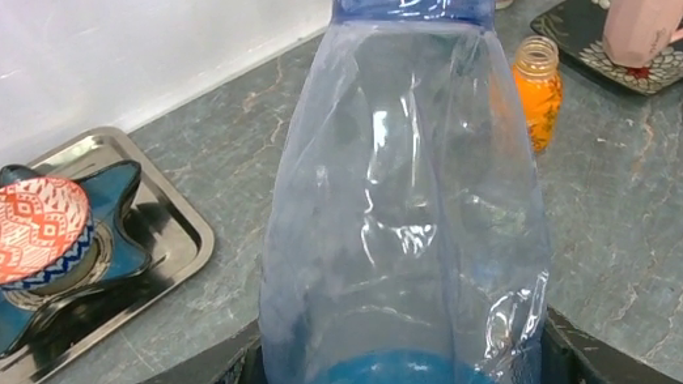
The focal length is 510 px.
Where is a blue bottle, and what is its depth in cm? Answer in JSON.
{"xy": [406, 254], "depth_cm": 8.7}
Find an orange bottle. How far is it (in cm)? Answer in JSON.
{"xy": [537, 56], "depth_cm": 48.8}
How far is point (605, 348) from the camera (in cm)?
10.2
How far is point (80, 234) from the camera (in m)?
0.443
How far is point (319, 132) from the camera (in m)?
0.088
